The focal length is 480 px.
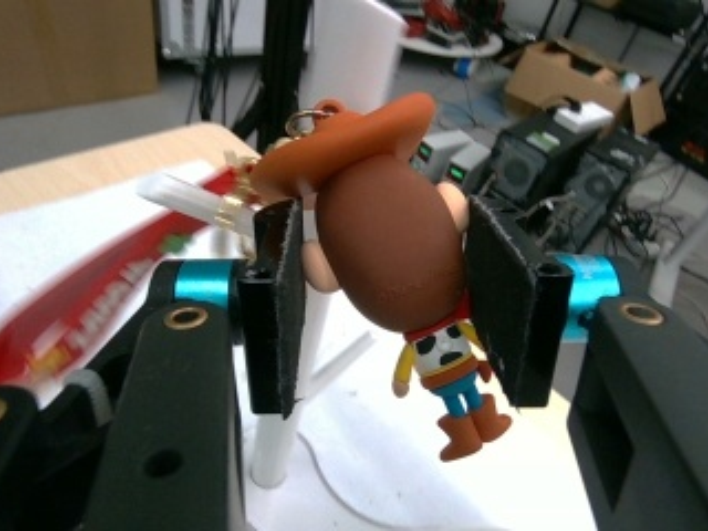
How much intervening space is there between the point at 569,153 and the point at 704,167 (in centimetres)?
118.9

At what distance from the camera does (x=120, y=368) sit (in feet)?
0.25

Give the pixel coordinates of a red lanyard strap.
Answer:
(85, 326)

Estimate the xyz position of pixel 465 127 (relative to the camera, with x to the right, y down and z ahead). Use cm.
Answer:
(48.6, -60.3, 210.1)

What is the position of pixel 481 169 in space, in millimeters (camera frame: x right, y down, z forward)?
(394, -299, 1496)

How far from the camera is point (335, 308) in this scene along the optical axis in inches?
14.77

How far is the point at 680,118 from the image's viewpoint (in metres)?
2.16

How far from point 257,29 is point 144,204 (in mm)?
1751

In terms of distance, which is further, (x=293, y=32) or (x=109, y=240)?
(x=293, y=32)

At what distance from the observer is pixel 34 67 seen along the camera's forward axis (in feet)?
4.75

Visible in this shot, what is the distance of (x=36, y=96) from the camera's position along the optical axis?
150.4 centimetres

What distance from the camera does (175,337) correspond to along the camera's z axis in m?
0.07

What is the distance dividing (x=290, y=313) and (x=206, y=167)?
1.453 feet

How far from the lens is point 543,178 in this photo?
1.35m

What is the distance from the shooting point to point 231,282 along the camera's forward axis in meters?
0.09

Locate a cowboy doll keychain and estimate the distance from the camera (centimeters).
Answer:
(388, 253), 10.6 centimeters

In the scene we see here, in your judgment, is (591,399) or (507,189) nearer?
(591,399)

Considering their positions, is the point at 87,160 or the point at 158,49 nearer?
the point at 87,160
